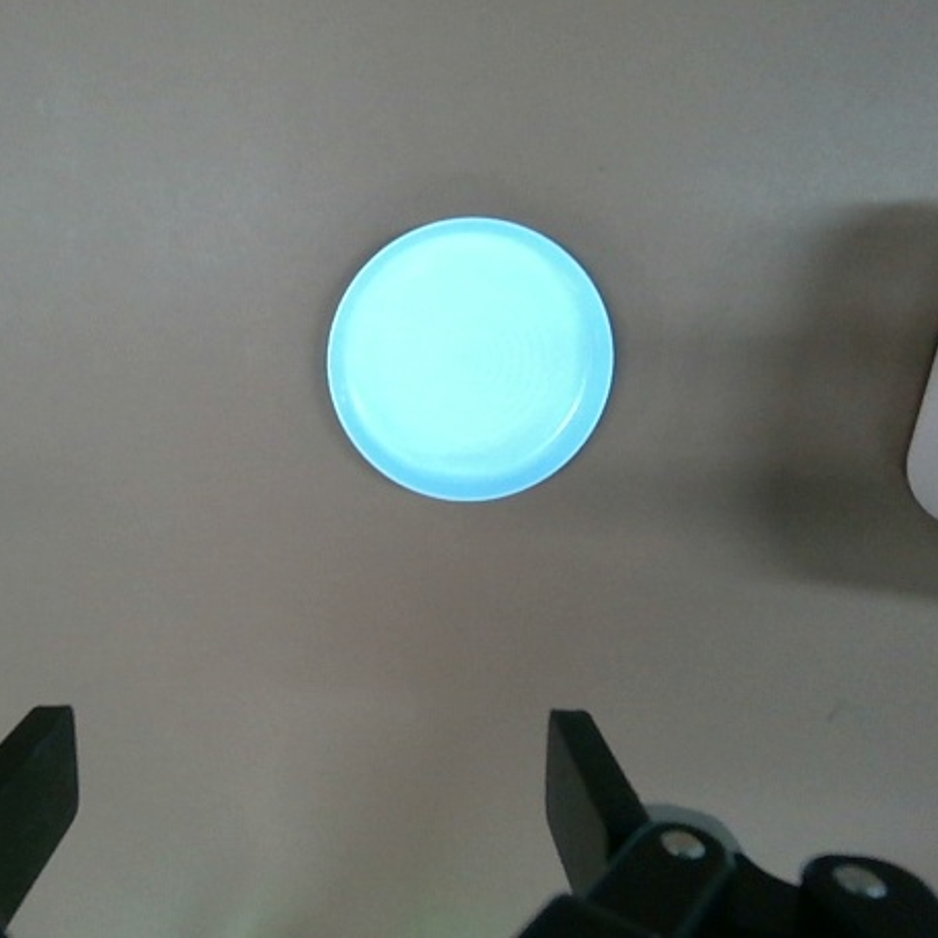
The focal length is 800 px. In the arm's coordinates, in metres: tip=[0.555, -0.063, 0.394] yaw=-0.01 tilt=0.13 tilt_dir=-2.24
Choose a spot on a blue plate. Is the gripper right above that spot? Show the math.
Blue plate: pixel (473, 357)
Spot straight below the gripper: (390, 434)
Offset right in the picture ≈ 0.055 m
Offset up in the picture ≈ 0.052 m
Picture right, in the arm's axes = (cos(yaw), sin(yaw)) = (cos(-0.01), sin(-0.01)) = (1.000, -0.010)
Picture up, in the arm's axes = (-sin(yaw), cos(yaw)) = (0.010, 1.000)
Move = offset right × picture right + offset up × picture up = 0.055 × (1.000, -0.010) + 0.052 × (0.010, 1.000) = (0.056, 0.051) m
New position = tip + move = (0.555, -0.063) + (0.056, 0.051) = (0.611, -0.012) m
Distance to move = √(0.056² + 0.051²) = 0.076 m
Lined up (within 0.02 m)? 0.076 ≥ 0.02, so no
